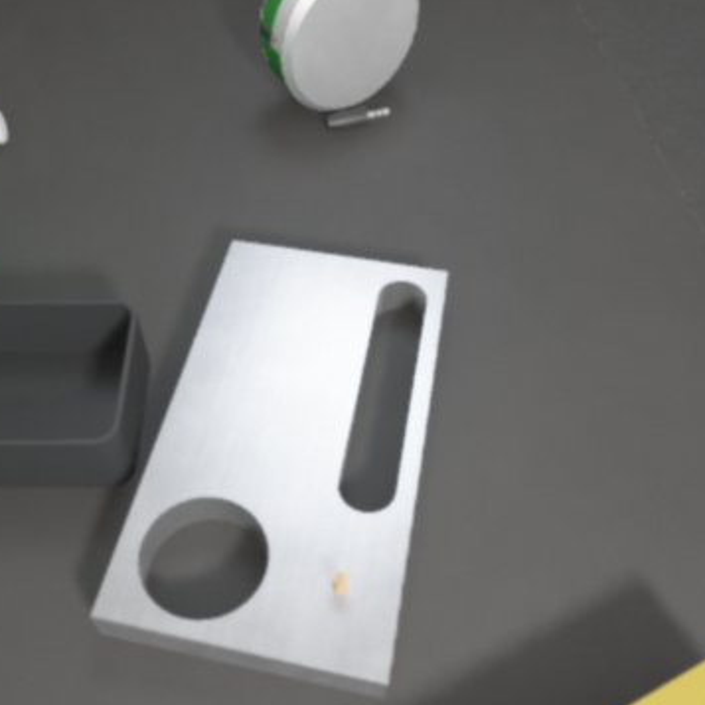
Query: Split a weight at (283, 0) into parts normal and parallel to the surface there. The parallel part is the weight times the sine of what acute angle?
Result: Approximately 56°
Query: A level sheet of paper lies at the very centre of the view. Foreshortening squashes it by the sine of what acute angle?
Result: Approximately 52°
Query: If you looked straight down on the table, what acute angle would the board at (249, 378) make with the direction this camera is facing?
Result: Approximately 6°
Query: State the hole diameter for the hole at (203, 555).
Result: Approximately 4.7 centimeters
